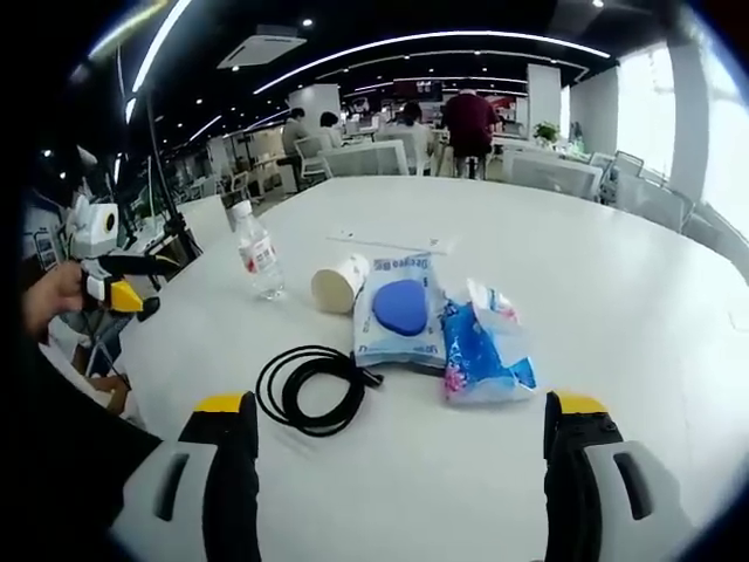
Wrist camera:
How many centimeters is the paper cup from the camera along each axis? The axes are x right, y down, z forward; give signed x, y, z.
-8.5, 0.1, 34.8
